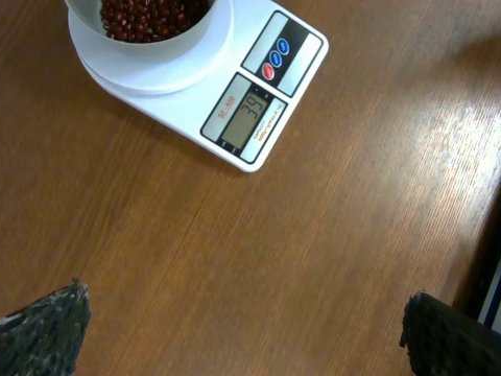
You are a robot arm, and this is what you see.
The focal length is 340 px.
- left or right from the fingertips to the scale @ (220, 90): left
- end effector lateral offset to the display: left: 0.6 cm
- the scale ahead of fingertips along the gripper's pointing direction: 24.1 cm
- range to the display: 30.6 cm
